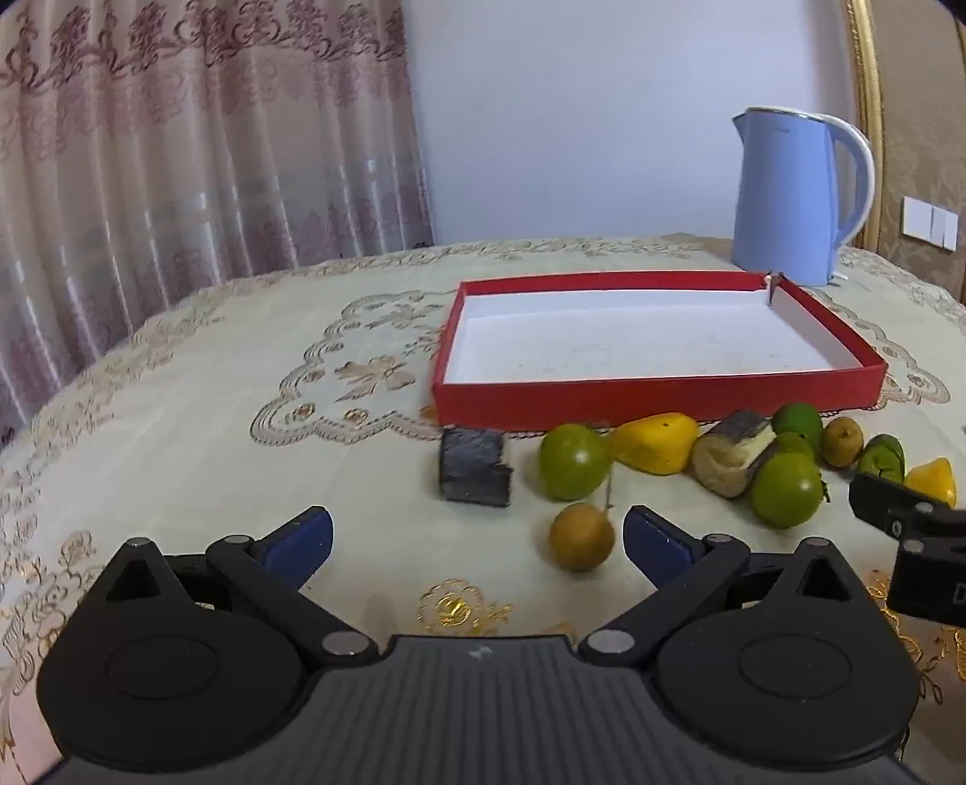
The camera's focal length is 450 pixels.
Which of the pale blue kettle at (790, 230) or the green round fruit at (575, 456) would a wiper moving upward from the image's bottom border reach sooner? the green round fruit
If a sheet slid horizontally across the camera's lens and covered the pale blue kettle at (790, 230) before the green round fruit at (575, 456), which side did it come in from, right or left? right
To push the pale blue kettle at (790, 230) closer to the small brown round fruit at (581, 532), which way in the camera image should the gripper shove it, left or right? left
In a top-to-bottom list of what's in the photo, would the small brown round fruit at (581, 532) be placed after the pale blue kettle at (790, 230)? yes
Compared with the green round fruit at (575, 456), does the pale blue kettle at (790, 230) need the focus ring turned more toward infinity? yes
